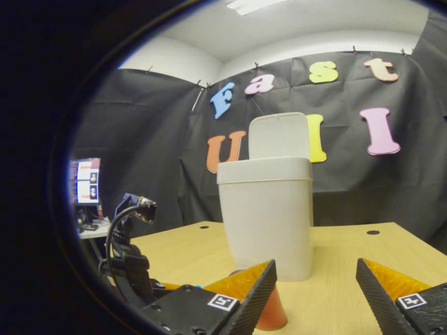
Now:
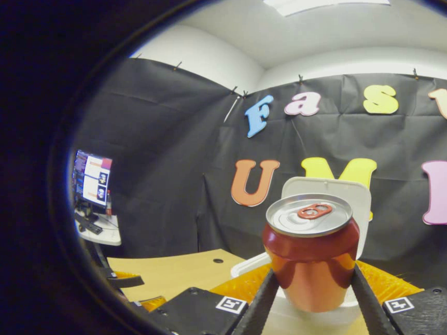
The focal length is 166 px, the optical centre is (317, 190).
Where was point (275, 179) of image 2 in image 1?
[243, 145]
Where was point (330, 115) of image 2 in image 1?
[283, 89]
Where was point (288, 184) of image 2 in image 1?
[254, 122]
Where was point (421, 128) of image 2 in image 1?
[358, 88]
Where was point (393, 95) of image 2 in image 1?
[334, 67]
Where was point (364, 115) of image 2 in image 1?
[310, 85]
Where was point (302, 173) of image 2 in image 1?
hidden
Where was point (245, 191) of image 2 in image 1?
[218, 161]
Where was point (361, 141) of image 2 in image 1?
[309, 103]
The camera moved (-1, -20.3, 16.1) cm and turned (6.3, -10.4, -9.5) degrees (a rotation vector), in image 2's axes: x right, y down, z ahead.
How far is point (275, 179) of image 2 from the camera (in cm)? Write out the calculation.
Same point in image 1: (243, 145)
Lens distortion: too large to triangulate
Depth by eye ≈ 83.9 cm
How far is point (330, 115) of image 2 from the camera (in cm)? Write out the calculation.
Same point in image 1: (283, 89)
Lens distortion: too large to triangulate
Depth by eye ≈ 80.7 cm
